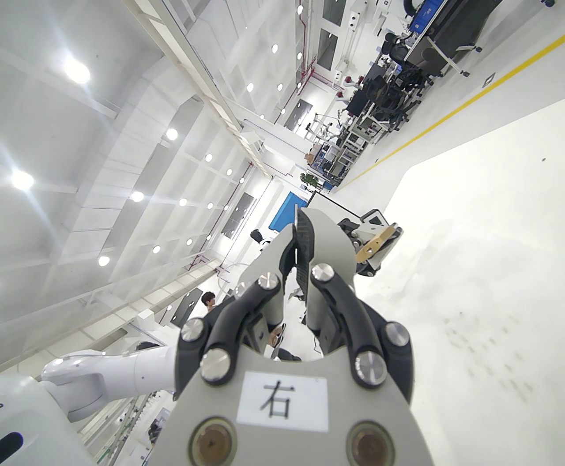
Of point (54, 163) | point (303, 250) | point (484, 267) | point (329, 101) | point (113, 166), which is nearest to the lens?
point (303, 250)

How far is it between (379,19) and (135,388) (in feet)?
16.686

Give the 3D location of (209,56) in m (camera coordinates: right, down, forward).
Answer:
(-1.110, -2.411, 3.053)

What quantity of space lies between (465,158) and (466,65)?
10.727ft

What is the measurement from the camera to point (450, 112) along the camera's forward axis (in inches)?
89.03

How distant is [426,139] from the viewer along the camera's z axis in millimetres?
2507

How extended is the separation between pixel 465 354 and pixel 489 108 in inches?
87.51

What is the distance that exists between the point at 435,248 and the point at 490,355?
190 millimetres

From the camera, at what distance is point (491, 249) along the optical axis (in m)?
0.252

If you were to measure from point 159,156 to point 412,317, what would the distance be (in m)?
4.102

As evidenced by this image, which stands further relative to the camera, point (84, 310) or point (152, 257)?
point (152, 257)

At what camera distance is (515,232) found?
23.3 centimetres

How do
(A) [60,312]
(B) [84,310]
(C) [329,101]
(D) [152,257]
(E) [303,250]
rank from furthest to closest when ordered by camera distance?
1. (C) [329,101]
2. (D) [152,257]
3. (B) [84,310]
4. (A) [60,312]
5. (E) [303,250]

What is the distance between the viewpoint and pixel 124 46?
224.3 centimetres

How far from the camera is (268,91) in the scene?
5.171m

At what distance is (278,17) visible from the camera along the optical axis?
3819mm

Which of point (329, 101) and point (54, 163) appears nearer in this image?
point (54, 163)

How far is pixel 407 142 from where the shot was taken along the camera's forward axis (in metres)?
3.130

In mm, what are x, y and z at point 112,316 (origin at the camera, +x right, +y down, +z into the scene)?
(-3437, 1927, 4017)

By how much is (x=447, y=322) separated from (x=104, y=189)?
12.667ft

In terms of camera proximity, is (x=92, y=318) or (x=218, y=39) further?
(x=92, y=318)

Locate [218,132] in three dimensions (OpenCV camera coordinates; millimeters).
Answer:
(-1417, -1868, 4517)

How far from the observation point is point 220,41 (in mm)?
3058
